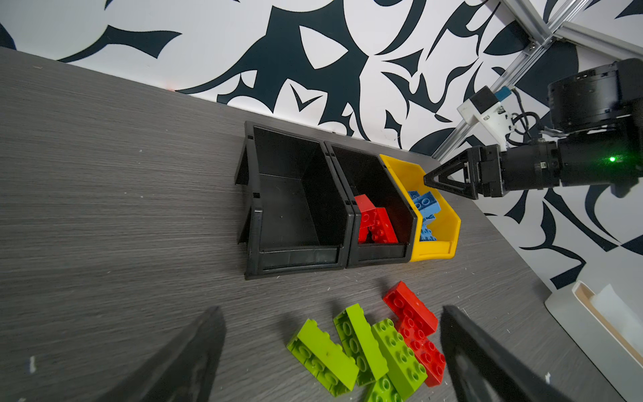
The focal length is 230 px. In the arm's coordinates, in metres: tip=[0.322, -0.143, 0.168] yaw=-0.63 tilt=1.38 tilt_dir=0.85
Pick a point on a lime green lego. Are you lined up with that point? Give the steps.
Lime green lego: pixel (318, 353)
Spot straight below the gripper: below the image
Error right in the image ≈ 0.051 m
Error up in the image ≈ 0.031 m
Image right, in the arm's axes = (cos(yaw), sin(yaw)) = (cos(-0.63), sin(-0.63)) = (0.808, -0.589)
Image up, in the arm's axes = (-sin(yaw), cos(yaw)) = (0.589, 0.808)
Move = error right · image right + error up · image up = 0.051 · (0.808, -0.589) + 0.031 · (0.589, 0.808) = (0.059, -0.005) m
Target = tip + move = (0.322, -0.143) + (0.059, -0.005) = (0.381, -0.148) m
Distance to move = √(0.059² + (-0.005)²) = 0.059 m
Lined up (within 0.02 m)? 0.059 ≥ 0.02, so no
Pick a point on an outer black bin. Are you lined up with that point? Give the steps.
Outer black bin: pixel (295, 230)
Spot straight below the gripper: below the image
Error right in the image ≈ 0.023 m
Error up in the image ≈ 0.176 m
Image right, in the arm's axes = (cos(yaw), sin(yaw)) = (cos(-0.63), sin(-0.63)) = (0.808, -0.589)
Image up, in the arm's axes = (-sin(yaw), cos(yaw)) = (0.589, 0.808)
Move = error right · image right + error up · image up = 0.023 · (0.808, -0.589) + 0.176 · (0.589, 0.808) = (0.122, 0.129) m
Target = tip + move = (0.322, -0.143) + (0.122, 0.129) = (0.444, -0.014) m
Distance to move = √(0.122² + 0.129²) = 0.178 m
Lined up (within 0.02 m)? 0.178 ≥ 0.02, so no
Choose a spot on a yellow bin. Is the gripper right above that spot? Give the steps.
Yellow bin: pixel (407, 173)
Spot straight below the gripper: below the image
Error right in the image ≈ 0.229 m
Error up in the image ≈ 0.351 m
Image right, in the arm's axes = (cos(yaw), sin(yaw)) = (cos(-0.63), sin(-0.63)) = (0.808, -0.589)
Image up, in the arm's axes = (-sin(yaw), cos(yaw)) = (0.589, 0.808)
Move = error right · image right + error up · image up = 0.229 · (0.808, -0.589) + 0.351 · (0.589, 0.808) = (0.392, 0.149) m
Target = tip + move = (0.322, -0.143) + (0.392, 0.149) = (0.714, 0.006) m
Distance to move = √(0.392² + 0.149²) = 0.419 m
Lined up (within 0.02 m)? 0.419 ≥ 0.02, so no
